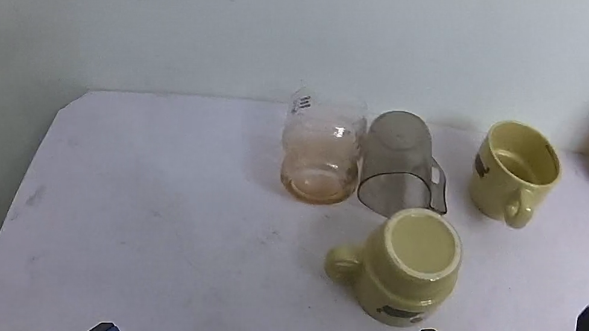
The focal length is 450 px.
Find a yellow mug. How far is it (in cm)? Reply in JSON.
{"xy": [401, 274], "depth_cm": 33.1}
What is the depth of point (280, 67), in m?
0.51
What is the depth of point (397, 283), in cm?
33.8
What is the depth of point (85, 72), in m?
0.54
